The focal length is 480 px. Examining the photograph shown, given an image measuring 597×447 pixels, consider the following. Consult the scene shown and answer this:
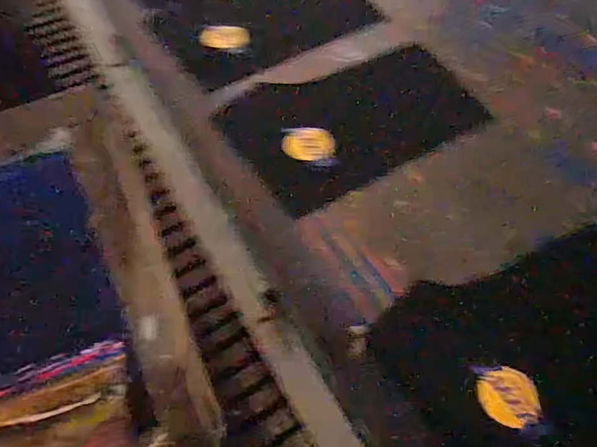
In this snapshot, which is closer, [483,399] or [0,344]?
[0,344]

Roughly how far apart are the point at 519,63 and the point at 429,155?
22.8cm

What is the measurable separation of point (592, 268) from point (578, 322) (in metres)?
0.06

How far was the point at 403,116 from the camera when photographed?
682 mm

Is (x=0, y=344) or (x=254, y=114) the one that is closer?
(x=0, y=344)

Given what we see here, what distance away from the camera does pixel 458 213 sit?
0.56 metres

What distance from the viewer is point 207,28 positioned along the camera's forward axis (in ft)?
2.58

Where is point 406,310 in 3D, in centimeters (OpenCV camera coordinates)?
(12.7, 10.2, 56.5)

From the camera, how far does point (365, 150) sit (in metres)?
0.66

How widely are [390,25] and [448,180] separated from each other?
1.185 ft

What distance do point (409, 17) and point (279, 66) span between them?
25.0 cm

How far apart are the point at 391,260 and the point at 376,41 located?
40.2cm

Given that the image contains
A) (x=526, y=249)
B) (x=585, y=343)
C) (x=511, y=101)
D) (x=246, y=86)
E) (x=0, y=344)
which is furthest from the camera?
(x=246, y=86)

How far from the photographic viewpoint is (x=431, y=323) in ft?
1.81

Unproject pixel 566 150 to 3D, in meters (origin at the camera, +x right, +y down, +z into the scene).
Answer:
(0.311, -0.085, 0.548)

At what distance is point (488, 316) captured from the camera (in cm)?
52.0

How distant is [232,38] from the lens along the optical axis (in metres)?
0.79

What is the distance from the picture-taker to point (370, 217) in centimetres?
61.2

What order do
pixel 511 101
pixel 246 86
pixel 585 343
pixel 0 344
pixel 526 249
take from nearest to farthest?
pixel 0 344
pixel 585 343
pixel 526 249
pixel 511 101
pixel 246 86

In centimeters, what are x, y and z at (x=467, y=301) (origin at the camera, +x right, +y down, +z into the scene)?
(18.8, 8.7, 53.5)

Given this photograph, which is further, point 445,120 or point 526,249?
point 445,120

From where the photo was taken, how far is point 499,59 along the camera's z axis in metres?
0.72

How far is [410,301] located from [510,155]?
0.715ft
